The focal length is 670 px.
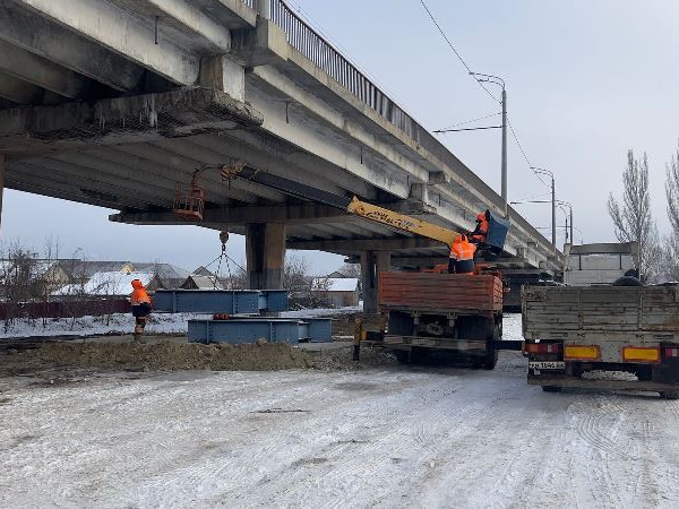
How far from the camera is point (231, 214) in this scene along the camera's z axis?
27.9 metres

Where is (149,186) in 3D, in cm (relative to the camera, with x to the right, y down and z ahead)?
(-634, -229, 2240)

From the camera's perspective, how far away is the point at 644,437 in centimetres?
724

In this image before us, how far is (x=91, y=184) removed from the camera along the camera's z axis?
859 inches

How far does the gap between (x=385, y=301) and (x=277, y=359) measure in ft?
7.76

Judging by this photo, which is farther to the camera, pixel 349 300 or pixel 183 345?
pixel 349 300

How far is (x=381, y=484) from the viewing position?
17.6ft

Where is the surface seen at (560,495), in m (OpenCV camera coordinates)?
(1.70, 1.86, 5.16)

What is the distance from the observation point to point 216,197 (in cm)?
2585

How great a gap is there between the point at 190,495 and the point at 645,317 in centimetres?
691

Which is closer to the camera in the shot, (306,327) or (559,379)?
(559,379)

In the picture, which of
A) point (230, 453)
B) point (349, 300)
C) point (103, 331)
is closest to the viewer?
point (230, 453)

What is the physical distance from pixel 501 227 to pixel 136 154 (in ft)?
30.7

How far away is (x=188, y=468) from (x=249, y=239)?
2381cm

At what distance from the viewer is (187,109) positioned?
36.3 ft

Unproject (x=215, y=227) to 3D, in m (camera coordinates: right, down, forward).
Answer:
(-6.42, -1.38, 34.71)

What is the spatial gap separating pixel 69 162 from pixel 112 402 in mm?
11188

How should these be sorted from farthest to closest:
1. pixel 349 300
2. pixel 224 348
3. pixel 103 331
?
1. pixel 349 300
2. pixel 103 331
3. pixel 224 348

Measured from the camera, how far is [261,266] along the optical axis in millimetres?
29369

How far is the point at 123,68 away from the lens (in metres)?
11.1

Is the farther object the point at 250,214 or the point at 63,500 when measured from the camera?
the point at 250,214

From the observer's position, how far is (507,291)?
609 inches

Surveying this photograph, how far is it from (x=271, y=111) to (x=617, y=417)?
8946mm
